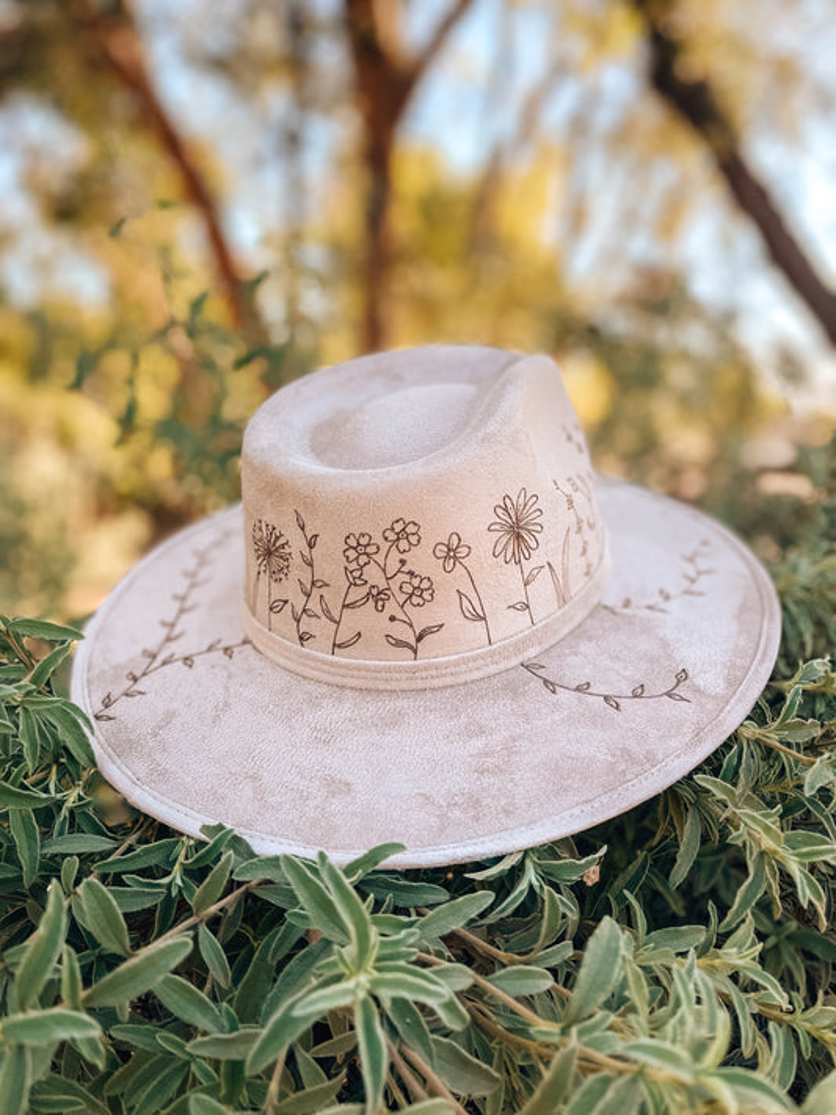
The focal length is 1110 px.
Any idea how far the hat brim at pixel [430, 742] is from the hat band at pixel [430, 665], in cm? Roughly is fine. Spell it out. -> four centimetres
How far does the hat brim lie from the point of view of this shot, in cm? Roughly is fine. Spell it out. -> fifty-four centimetres
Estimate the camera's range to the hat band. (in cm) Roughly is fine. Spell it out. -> fifty-six centimetres
